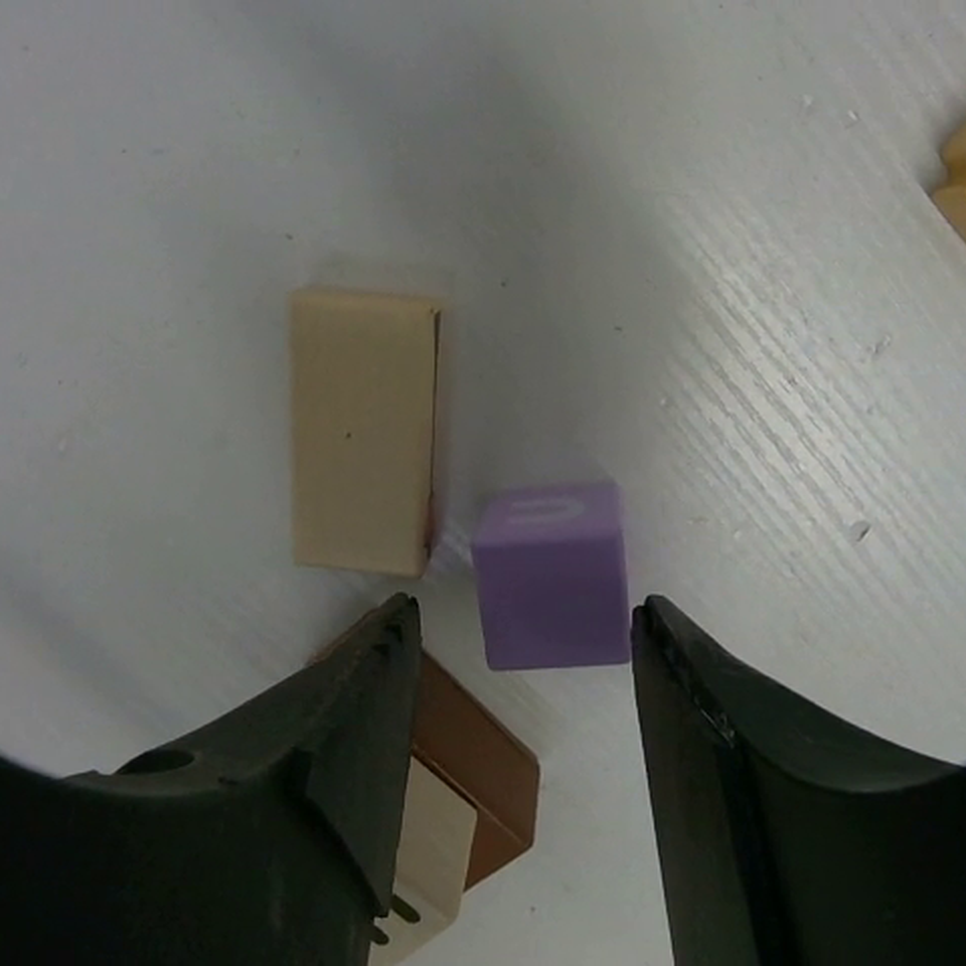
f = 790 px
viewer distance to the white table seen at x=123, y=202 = 165 mm.
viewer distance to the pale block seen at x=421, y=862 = 149 mm.
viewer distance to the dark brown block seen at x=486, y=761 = 183 mm.
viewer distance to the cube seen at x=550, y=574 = 154 mm.
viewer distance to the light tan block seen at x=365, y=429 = 163 mm.
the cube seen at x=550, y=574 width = 29 mm.
